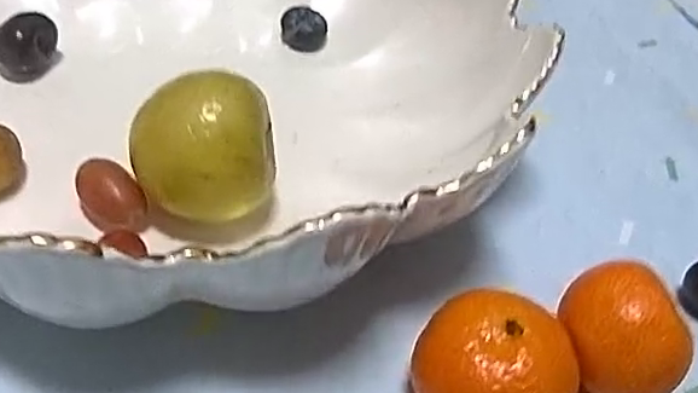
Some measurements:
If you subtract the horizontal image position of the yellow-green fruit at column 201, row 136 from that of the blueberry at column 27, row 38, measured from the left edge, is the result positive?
no
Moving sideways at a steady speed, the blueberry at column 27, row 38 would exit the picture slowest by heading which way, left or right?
right
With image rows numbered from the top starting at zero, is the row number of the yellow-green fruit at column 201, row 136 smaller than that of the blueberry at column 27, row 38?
no
